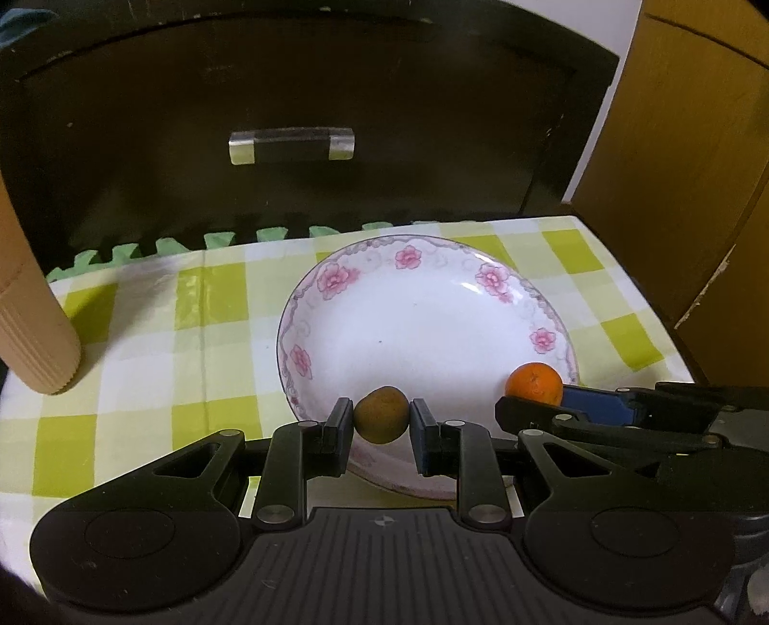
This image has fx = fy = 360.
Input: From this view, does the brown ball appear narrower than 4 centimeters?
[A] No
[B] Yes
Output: B
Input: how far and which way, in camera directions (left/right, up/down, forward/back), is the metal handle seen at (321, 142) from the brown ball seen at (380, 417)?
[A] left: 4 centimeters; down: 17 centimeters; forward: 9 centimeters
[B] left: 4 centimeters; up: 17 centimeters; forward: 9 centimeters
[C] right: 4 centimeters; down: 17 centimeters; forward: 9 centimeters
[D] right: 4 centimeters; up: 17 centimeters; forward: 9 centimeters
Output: B
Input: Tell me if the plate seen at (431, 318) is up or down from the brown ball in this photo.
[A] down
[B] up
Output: B
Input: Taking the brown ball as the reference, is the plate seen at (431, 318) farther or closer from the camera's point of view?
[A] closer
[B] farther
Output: B
